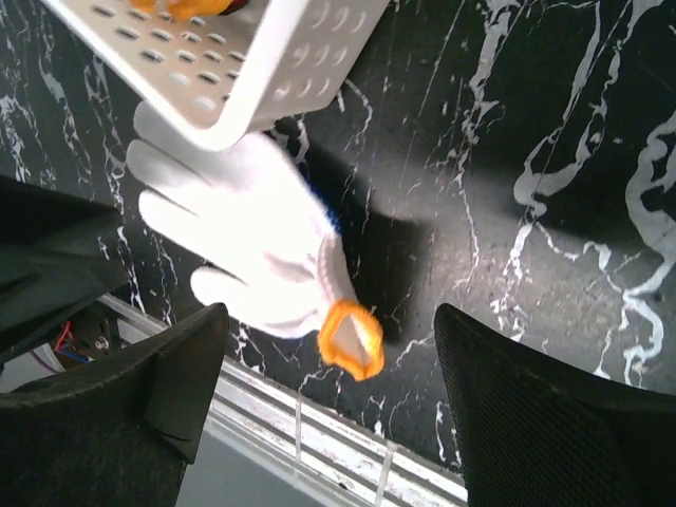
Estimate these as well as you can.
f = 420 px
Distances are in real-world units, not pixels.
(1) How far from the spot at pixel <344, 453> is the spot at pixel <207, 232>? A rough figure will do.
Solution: Best guess: 18 cm.
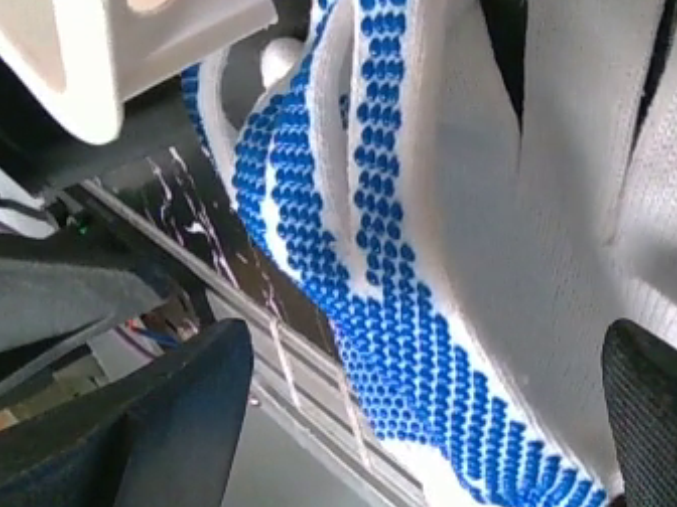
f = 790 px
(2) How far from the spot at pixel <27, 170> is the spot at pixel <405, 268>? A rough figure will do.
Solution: Best guess: 16 cm.
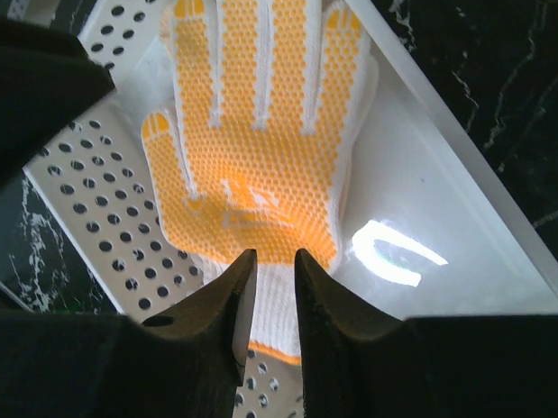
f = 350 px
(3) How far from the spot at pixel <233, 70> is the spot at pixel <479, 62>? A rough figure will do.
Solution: Best guess: 12 cm.
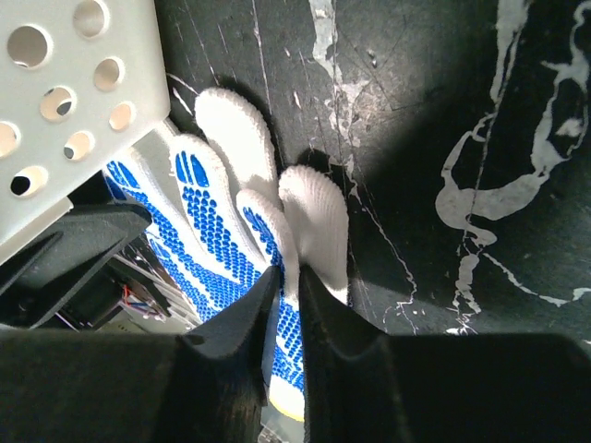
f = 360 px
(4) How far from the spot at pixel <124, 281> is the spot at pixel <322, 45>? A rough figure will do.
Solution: Best guess: 43 cm.
